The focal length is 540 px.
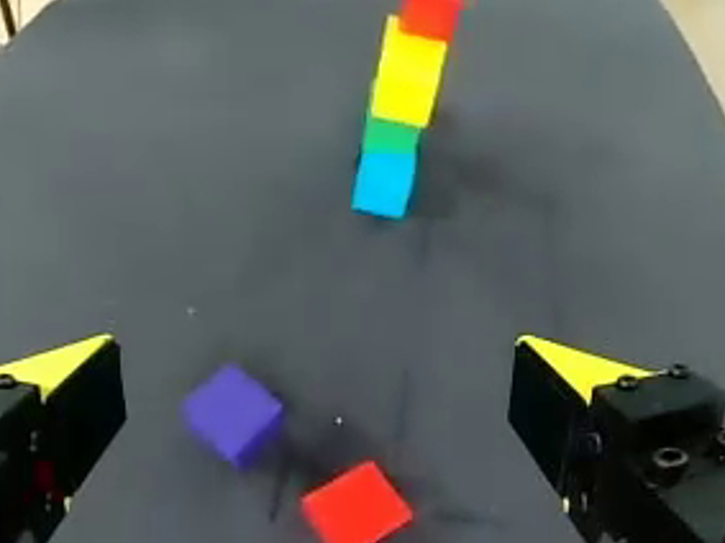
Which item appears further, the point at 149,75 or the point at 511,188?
the point at 149,75

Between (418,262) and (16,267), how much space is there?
0.229 m

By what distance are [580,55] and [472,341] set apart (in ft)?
1.116

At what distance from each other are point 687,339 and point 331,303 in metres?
0.217

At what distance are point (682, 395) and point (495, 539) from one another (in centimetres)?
18.2

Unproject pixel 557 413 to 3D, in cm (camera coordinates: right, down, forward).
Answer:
(3.4, 2.6, 9.0)

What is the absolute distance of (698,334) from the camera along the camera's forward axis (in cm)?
29.3

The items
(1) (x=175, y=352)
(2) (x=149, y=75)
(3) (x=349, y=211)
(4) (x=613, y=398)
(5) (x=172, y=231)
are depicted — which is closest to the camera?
(4) (x=613, y=398)

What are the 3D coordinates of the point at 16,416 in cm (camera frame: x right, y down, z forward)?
(-4.9, 2.4, 6.6)

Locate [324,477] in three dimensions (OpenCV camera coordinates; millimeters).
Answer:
(-16, 93, 230)

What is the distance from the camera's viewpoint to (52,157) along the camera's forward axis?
0.310 metres

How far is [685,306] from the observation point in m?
0.305

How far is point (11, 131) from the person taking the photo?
317 mm

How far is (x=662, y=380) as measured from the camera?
7.8 centimetres

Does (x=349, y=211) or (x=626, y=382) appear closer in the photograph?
(x=626, y=382)

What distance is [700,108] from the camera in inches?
17.40

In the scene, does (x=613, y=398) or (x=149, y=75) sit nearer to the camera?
(x=613, y=398)

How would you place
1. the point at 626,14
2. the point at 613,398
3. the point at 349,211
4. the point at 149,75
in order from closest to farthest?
1. the point at 613,398
2. the point at 349,211
3. the point at 149,75
4. the point at 626,14

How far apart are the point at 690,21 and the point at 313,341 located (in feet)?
9.986

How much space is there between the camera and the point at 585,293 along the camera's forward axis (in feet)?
0.997

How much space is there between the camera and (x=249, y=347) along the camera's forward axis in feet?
0.860

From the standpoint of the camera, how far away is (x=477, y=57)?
0.435 m

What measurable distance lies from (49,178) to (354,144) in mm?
203
